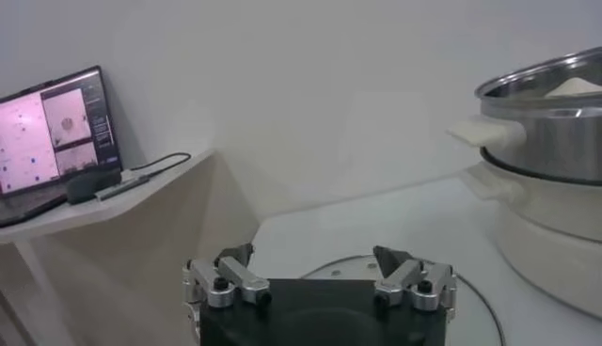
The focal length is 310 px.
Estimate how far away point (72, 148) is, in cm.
75.5
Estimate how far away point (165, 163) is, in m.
0.66
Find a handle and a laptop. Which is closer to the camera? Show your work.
Handle: at (490, 186), depth ≈ 32.5 cm
Laptop: at (57, 133), depth ≈ 76.4 cm
Comparison: 32.5 < 76.4
Answer: handle
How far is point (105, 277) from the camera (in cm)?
94.3
